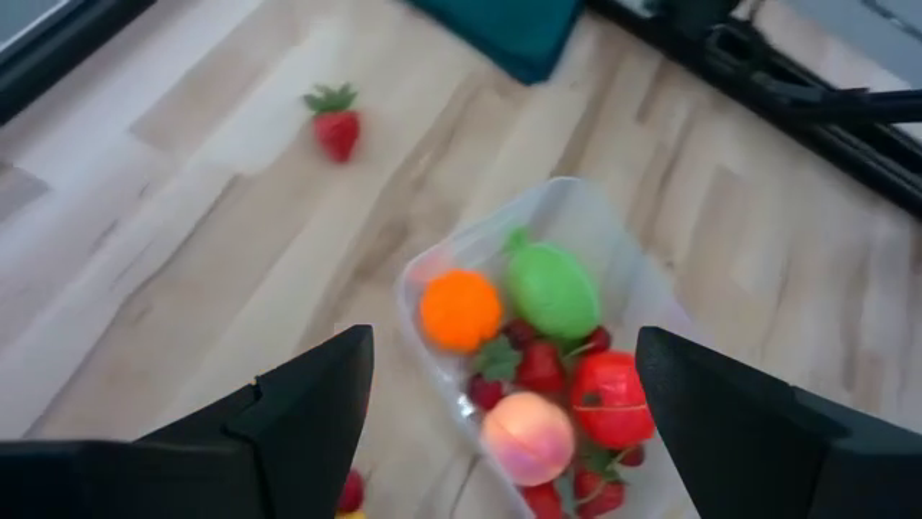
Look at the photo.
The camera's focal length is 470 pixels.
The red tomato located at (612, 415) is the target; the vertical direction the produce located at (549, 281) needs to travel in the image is down.
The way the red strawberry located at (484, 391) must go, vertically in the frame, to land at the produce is up.
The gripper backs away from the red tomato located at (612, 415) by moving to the left.
